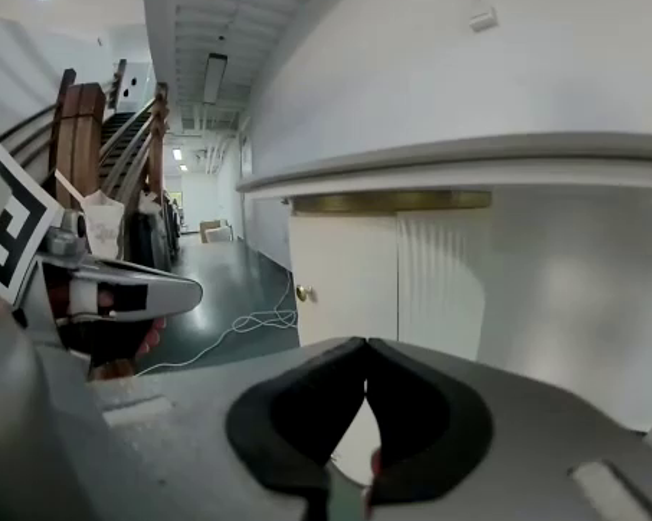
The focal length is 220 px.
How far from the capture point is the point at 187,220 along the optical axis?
562.6 cm

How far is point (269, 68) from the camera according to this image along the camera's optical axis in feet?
6.50

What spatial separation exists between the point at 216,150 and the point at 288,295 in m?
5.26

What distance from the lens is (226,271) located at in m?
2.61

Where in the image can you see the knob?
(304, 294)

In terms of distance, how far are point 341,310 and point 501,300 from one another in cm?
57.6

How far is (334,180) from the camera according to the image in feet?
0.61

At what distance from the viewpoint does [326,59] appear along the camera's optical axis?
1.07 metres

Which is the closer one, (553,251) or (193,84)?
(553,251)

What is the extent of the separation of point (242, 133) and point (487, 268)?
4.19m

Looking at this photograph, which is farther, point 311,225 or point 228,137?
point 228,137

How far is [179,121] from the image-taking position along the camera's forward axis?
3449 mm

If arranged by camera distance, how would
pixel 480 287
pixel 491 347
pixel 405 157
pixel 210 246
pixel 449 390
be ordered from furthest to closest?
pixel 210 246, pixel 491 347, pixel 480 287, pixel 405 157, pixel 449 390

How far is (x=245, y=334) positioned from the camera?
1.30 m

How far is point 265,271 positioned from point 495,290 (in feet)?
7.52

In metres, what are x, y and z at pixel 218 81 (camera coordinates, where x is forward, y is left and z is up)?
(2.073, 1.426, 2.108)

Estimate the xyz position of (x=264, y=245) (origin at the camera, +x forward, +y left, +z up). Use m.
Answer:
(2.912, 0.828, 0.192)

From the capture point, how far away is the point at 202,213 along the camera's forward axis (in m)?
5.87
